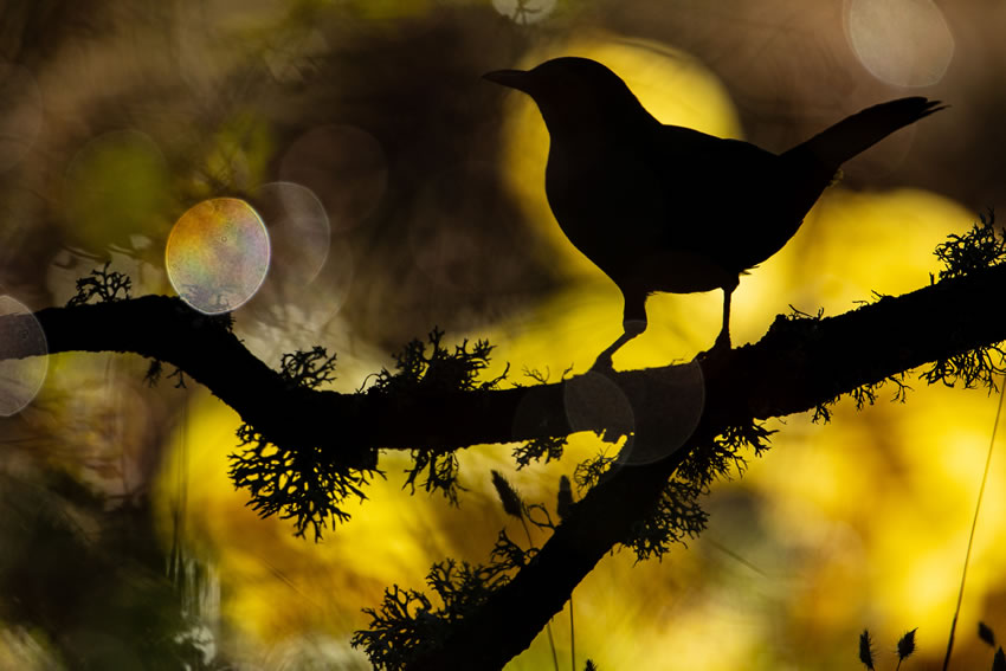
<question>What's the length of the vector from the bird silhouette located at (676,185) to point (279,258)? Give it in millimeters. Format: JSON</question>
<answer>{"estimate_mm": 319}</answer>
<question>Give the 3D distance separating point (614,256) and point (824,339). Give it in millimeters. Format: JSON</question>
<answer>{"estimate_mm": 133}</answer>
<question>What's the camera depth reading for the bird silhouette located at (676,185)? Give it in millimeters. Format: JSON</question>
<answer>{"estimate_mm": 487}</answer>
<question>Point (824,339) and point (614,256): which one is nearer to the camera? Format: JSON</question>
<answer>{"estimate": "point (824,339)"}</answer>
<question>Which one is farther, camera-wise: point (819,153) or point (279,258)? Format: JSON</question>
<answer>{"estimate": "point (279,258)"}</answer>
